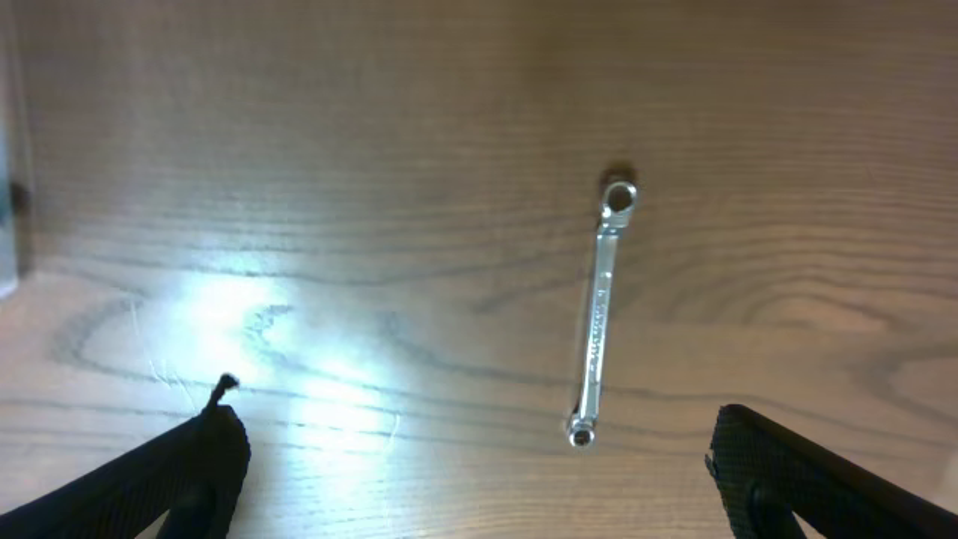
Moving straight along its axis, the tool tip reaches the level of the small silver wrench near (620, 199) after 17.2 centimetres.
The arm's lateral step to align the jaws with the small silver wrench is 7.4 centimetres to the right.
